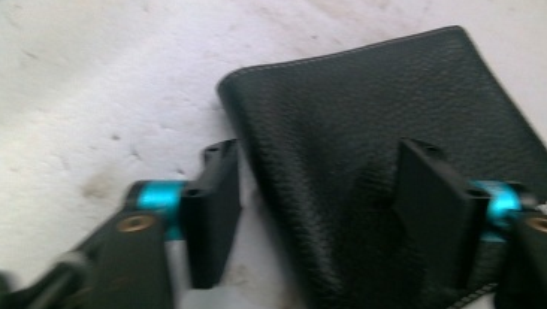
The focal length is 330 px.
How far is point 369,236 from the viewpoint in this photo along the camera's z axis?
0.091m

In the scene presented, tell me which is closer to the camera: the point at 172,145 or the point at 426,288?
the point at 426,288

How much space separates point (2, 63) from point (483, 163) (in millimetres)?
170

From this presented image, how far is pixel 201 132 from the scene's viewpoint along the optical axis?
0.391 ft

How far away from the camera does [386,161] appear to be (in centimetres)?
9.9

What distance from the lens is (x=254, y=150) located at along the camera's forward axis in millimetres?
105

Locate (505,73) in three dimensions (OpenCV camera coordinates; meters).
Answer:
(0.118, -0.041, 0.158)

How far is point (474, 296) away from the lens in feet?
0.281

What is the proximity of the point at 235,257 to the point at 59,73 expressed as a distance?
0.302 feet

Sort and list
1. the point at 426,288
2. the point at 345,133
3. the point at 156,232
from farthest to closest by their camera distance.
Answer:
the point at 345,133 → the point at 426,288 → the point at 156,232

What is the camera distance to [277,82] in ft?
0.374

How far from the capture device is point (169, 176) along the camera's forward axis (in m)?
0.110

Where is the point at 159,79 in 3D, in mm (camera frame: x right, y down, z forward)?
(-43, -28, 127)

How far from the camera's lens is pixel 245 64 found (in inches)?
5.34

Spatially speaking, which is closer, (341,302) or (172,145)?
(341,302)

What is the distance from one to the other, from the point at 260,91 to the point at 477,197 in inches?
2.86

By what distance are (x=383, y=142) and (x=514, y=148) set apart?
5.6 cm

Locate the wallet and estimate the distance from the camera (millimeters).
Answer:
(390,176), 96 millimeters
